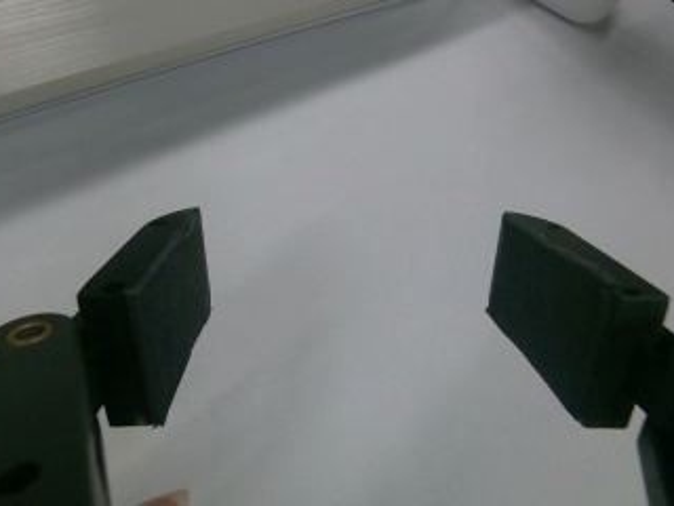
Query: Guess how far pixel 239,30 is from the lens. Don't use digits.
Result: Twenty-four centimetres
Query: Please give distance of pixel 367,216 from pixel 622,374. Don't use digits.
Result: Fifteen centimetres
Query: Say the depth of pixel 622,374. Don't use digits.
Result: Eight centimetres
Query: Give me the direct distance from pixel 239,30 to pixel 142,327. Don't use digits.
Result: Twenty-two centimetres
